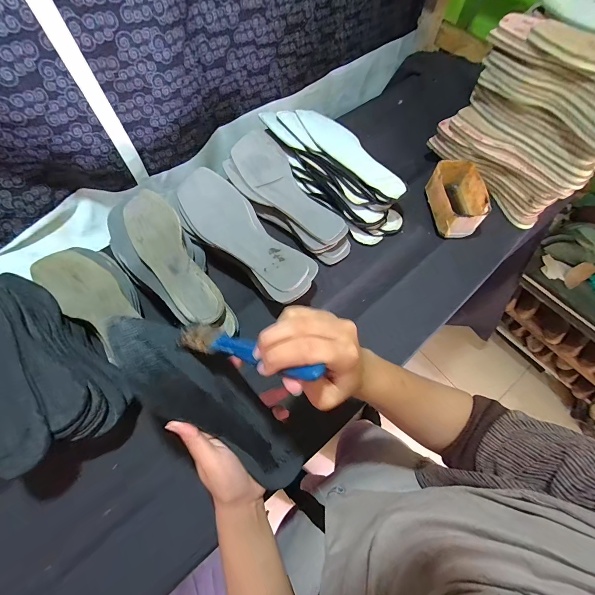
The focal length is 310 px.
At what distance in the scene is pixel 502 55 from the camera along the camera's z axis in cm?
47.4

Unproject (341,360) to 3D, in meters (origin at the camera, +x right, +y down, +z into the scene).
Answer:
(0.031, 0.044, 0.214)

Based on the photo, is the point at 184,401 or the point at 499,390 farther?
the point at 499,390

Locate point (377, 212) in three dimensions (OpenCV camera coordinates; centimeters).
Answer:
(13.8, -14.5, 53.2)

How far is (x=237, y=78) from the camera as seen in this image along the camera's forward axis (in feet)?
2.26

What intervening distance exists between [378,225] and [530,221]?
0.29 m

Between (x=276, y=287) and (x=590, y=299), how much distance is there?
0.91 meters

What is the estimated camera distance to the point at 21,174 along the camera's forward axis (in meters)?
0.56

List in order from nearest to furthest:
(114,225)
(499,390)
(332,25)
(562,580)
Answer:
(562,580), (114,225), (332,25), (499,390)

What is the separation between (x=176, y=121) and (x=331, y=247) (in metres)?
0.40

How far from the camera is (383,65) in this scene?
1.00m

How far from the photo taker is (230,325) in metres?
0.42

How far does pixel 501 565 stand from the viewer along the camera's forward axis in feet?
0.66

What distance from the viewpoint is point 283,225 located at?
0.56 m

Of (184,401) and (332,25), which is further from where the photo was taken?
(332,25)

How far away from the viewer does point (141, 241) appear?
1.480 ft

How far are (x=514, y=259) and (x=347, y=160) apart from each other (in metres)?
0.62

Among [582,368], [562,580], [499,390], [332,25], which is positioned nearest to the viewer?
[562,580]

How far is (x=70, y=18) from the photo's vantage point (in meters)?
0.43

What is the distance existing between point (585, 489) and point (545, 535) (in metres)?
0.05

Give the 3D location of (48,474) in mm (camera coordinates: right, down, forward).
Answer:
(-299, 213, 372)

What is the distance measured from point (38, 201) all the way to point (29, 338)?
379mm

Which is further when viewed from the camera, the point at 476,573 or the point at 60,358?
the point at 60,358
